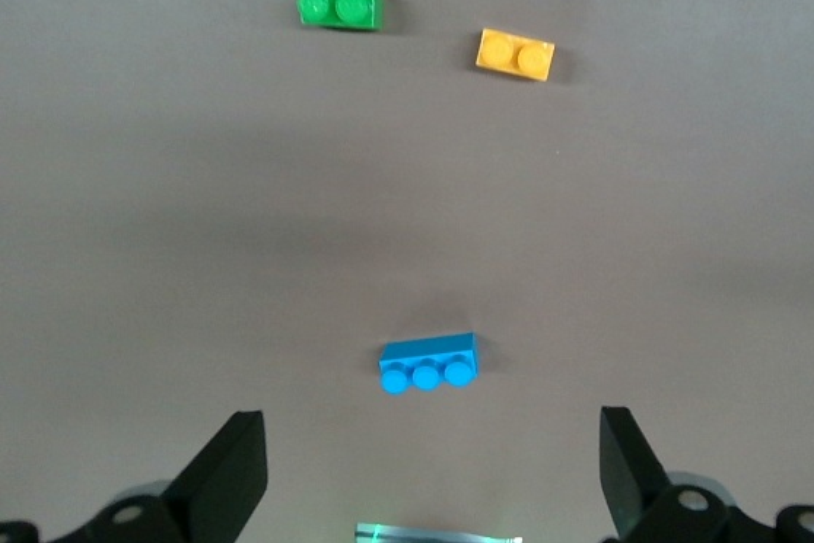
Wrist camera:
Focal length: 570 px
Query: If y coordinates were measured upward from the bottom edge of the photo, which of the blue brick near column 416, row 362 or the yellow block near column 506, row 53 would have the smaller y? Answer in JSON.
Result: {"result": "the blue brick"}
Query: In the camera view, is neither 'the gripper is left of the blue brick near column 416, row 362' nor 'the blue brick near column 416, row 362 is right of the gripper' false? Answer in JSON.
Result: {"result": "no"}
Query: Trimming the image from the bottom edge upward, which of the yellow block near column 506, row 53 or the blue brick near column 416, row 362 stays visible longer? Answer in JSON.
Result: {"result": "the yellow block"}
